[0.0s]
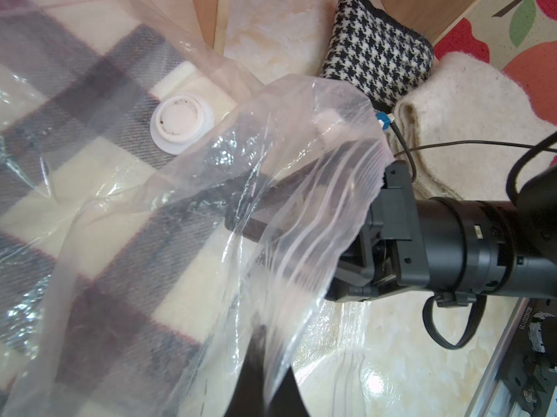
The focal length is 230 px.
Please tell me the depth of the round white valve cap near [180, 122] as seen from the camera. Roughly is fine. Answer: roughly 184 millimeters
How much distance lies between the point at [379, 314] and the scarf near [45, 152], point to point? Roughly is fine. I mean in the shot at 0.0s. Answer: roughly 344 millimeters
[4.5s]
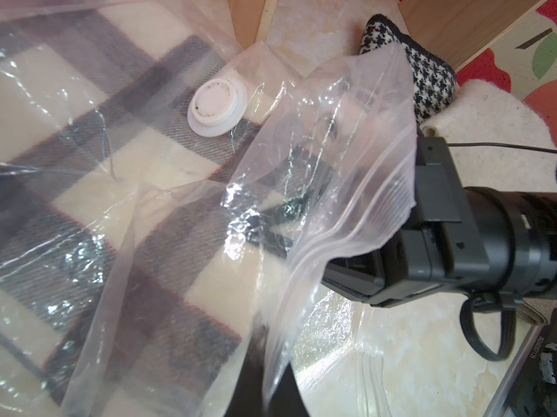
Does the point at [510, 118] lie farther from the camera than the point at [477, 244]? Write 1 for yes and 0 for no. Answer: 1
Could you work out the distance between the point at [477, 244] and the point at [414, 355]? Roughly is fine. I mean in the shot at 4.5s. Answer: roughly 240 millimeters
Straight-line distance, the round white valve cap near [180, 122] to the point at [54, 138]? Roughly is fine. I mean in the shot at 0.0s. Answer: roughly 86 millimeters
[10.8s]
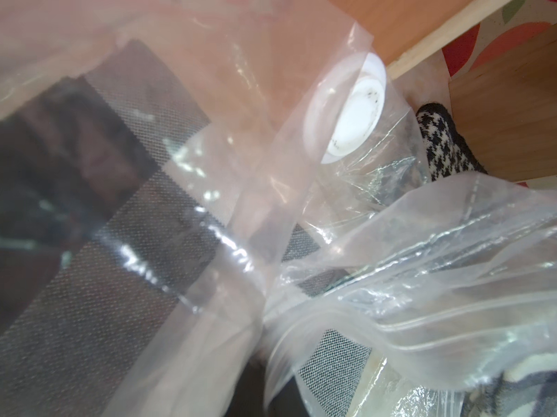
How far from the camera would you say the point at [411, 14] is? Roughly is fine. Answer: roughly 114 millimeters
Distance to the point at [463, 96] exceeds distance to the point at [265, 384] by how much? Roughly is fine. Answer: roughly 363 millimeters
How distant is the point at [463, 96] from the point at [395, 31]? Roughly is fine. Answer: roughly 421 millimeters
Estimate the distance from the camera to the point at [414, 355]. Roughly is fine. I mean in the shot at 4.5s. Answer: roughly 295 millimeters
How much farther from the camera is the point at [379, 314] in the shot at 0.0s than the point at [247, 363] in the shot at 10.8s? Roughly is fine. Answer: 212 millimeters
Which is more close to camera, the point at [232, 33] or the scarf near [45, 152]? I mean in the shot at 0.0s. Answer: the scarf near [45, 152]
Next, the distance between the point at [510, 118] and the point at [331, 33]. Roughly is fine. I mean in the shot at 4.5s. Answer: roughly 296 millimeters
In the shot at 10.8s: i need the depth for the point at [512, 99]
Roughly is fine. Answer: roughly 371 millimeters
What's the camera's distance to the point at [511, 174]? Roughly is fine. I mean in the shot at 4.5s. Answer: roughly 304 millimeters
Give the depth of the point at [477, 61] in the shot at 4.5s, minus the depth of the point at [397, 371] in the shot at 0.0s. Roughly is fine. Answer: 230 millimeters
